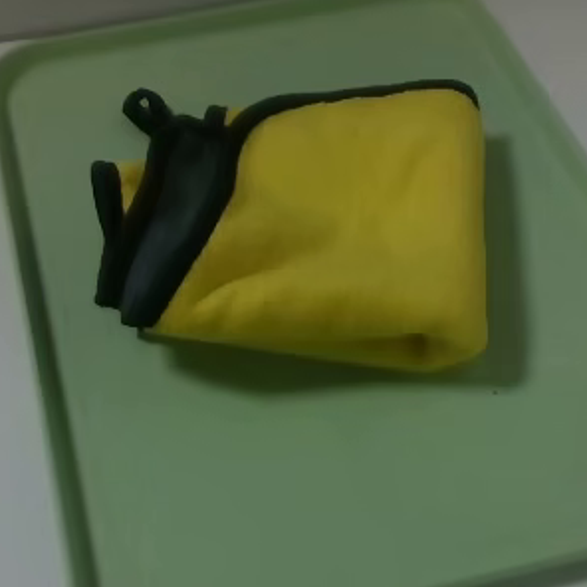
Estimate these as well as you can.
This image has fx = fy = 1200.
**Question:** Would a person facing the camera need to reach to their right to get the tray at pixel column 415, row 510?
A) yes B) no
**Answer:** B

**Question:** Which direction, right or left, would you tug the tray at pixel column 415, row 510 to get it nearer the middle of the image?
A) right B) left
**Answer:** B

